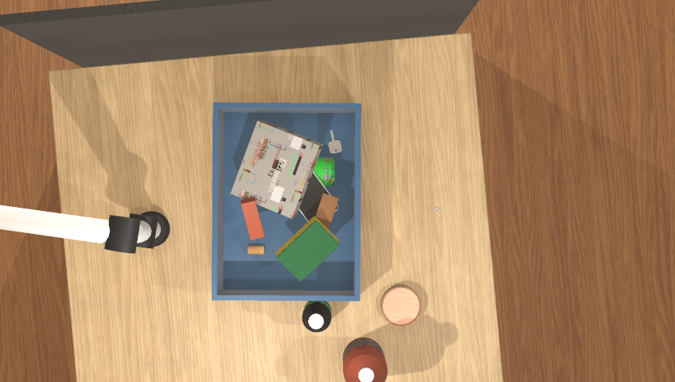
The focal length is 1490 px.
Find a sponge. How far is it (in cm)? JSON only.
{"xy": [307, 248], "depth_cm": 302.5}
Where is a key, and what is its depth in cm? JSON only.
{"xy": [334, 145], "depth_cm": 318.0}
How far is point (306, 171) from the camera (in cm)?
303.4
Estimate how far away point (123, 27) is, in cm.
298.7
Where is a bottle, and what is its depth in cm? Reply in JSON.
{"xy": [317, 316], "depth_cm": 295.4}
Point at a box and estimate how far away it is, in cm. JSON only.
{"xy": [276, 168], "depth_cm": 304.4}
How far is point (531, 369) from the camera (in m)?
3.933
